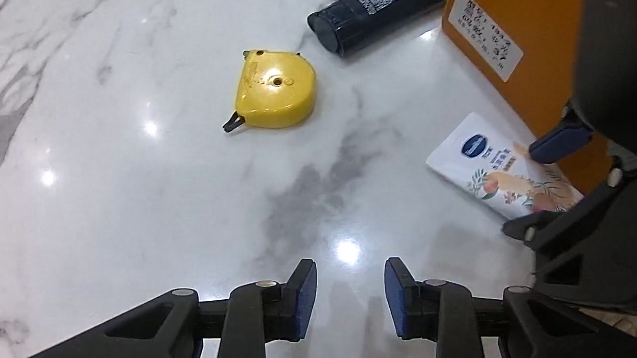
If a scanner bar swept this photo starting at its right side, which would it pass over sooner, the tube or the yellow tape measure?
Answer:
the tube
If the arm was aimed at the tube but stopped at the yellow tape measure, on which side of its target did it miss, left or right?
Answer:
left
